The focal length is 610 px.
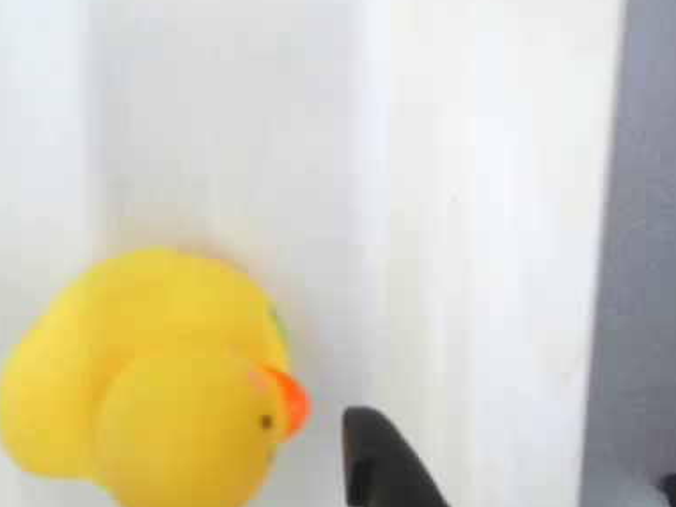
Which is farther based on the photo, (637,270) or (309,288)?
(637,270)

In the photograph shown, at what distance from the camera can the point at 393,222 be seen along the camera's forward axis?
16.0cm

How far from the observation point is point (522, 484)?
0.555 feet

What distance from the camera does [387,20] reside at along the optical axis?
0.152 metres

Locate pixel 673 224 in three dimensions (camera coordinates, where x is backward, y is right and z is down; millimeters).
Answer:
(-833, 398, -36)

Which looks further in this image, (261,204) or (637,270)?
(637,270)

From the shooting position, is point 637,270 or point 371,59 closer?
point 371,59

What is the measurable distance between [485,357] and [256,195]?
0.233 ft

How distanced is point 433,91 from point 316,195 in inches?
1.49

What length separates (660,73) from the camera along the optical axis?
80.2 centimetres

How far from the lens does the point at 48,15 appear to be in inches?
5.36

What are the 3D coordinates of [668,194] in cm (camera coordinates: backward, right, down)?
(-82.5, 38.9, -7.2)

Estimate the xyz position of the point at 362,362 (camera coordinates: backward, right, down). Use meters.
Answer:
(-0.161, 0.006, 0.028)

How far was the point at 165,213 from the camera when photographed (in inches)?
5.79

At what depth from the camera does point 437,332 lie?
0.164 m

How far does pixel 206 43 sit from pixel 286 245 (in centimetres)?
5.3

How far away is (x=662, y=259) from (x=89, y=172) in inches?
32.60

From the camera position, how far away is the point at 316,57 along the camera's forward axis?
0.151m

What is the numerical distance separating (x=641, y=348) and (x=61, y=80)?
2.817 feet

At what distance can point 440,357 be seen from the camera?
0.538 feet

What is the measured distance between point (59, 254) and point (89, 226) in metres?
0.010
